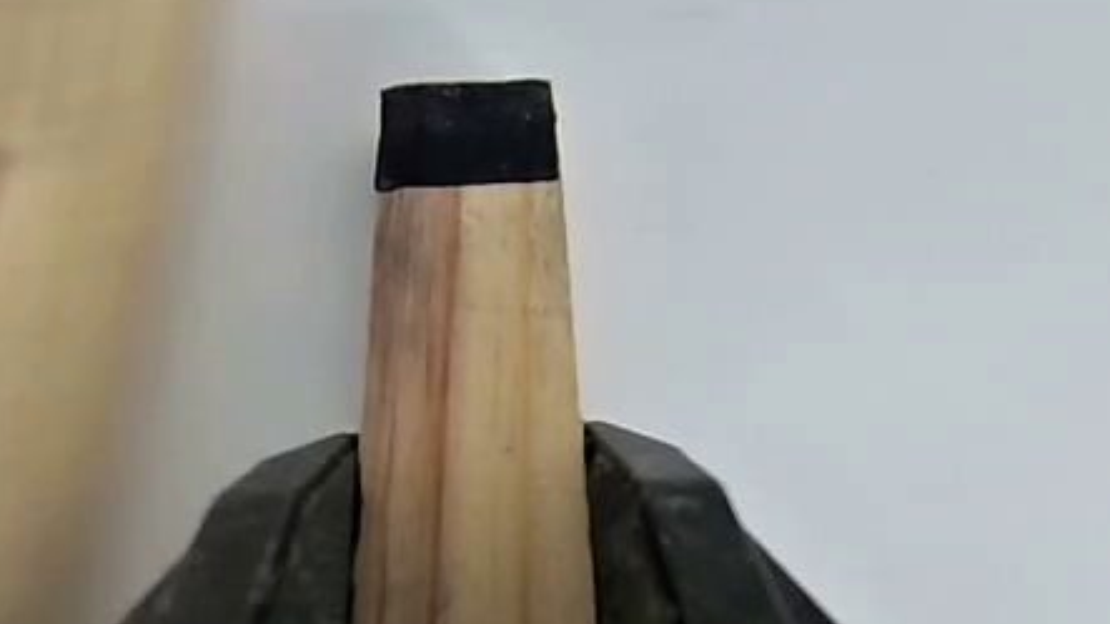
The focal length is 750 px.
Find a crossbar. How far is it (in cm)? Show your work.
Position in the image: (462, 457)
Edge pixels: (362, 492), (585, 492)
Apparent size = 585 - 362 = 223 px
True size ~ 2.6 cm
Depth = focal length * true size / apparent size = 750 * 2.6 / 223 = 8.7 cm
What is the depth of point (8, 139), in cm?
10.7
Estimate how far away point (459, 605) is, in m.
0.083
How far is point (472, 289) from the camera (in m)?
0.101
